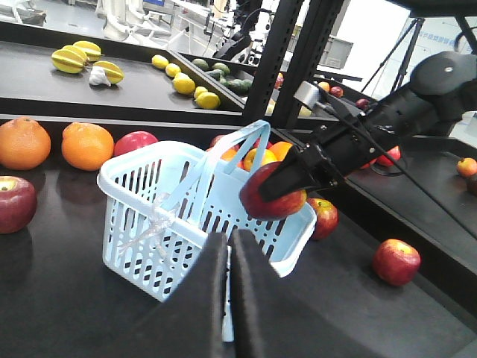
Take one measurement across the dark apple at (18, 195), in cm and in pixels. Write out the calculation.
Actual span ~ 7.5 cm
Opposite edges: (18, 177), (18, 230)
Span in the image = 230 - 177 = 53 px
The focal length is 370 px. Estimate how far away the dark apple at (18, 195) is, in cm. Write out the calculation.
Distance from the camera = focal length * actual span / span in the image = 370 * 7.5 / 53 = 52.4 cm
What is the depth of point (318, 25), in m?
1.007
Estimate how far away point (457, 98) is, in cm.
37.7
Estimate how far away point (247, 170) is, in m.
0.882
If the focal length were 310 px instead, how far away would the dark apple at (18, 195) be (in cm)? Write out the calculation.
Distance from the camera = focal length * actual span / span in the image = 310 * 7.5 / 53 = 43.9 cm
